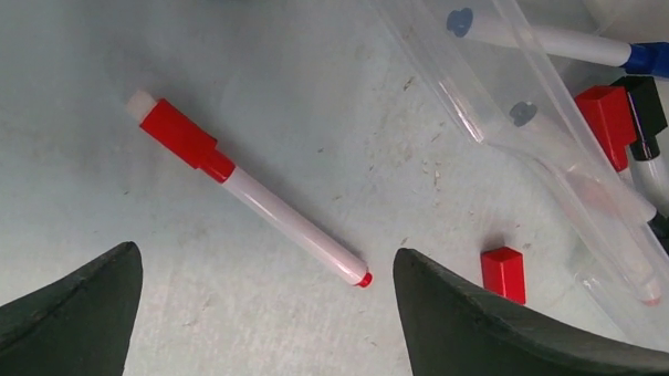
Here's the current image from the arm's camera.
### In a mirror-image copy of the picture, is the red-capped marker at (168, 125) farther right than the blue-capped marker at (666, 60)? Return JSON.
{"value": "yes"}

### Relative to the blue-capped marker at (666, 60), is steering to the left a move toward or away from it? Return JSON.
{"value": "away from"}

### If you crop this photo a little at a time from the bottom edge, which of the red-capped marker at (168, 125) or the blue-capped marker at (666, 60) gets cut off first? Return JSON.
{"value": "the red-capped marker"}

